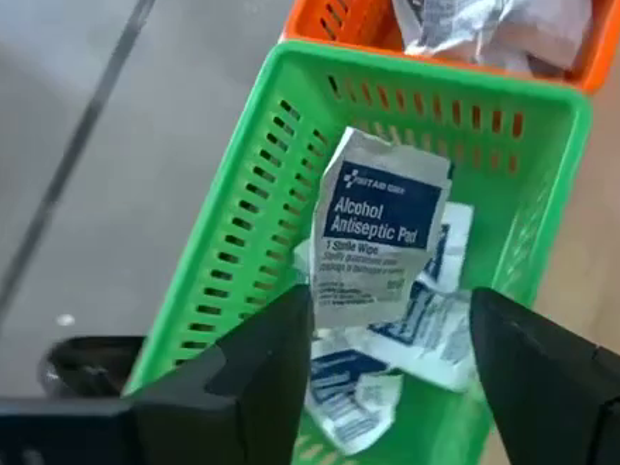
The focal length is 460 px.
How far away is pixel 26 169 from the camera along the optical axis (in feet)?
5.438

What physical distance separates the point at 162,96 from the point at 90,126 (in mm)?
288

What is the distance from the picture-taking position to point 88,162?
5.067 ft

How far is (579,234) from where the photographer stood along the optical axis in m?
0.164

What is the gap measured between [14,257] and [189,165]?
691mm

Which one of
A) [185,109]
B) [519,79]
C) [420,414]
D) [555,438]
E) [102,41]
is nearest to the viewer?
[555,438]

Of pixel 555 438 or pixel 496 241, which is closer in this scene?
pixel 555 438

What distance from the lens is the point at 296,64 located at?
168mm

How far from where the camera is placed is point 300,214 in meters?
0.197

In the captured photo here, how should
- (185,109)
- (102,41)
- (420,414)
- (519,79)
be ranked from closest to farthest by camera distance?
(519,79)
(420,414)
(185,109)
(102,41)

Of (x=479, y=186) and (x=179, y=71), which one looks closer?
(x=479, y=186)

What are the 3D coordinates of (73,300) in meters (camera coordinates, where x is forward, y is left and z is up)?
(1.424, 0.692, -0.202)

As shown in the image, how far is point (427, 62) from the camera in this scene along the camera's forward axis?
14.1cm

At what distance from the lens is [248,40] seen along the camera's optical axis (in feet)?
4.587

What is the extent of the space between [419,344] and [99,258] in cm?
142.6

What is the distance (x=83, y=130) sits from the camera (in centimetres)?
159.1

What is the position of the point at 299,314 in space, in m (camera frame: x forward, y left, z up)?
(0.088, 0.002, -0.016)

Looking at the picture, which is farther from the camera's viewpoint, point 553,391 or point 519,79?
point 519,79

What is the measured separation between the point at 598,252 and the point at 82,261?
151.3cm

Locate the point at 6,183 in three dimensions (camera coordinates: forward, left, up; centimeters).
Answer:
(167.8, 103.7, 16.7)

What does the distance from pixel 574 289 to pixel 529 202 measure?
4.0cm

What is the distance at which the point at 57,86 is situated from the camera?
1702 millimetres
